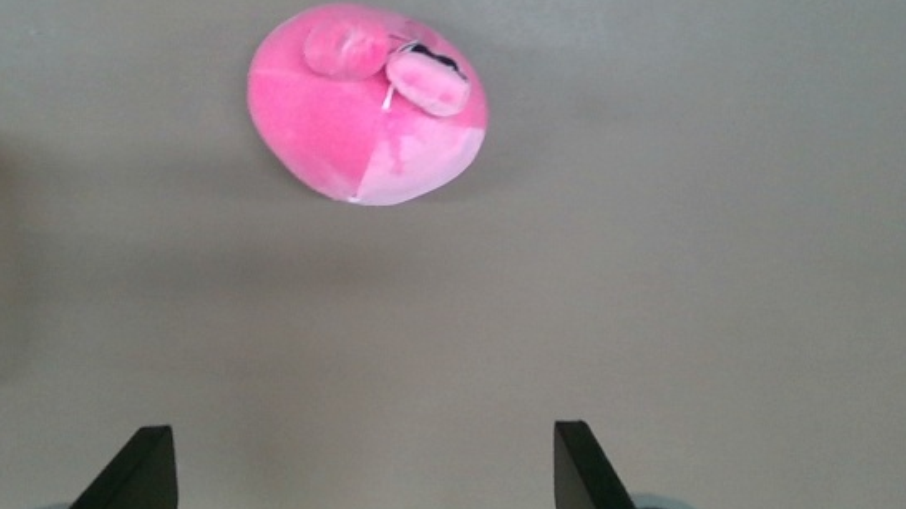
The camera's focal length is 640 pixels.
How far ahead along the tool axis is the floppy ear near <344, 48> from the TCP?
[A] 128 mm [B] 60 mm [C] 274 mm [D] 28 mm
C

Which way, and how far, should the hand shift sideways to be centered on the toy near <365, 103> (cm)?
left: 1.6 cm

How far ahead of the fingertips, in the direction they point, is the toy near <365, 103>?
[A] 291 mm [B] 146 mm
A

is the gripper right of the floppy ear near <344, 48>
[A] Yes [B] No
A

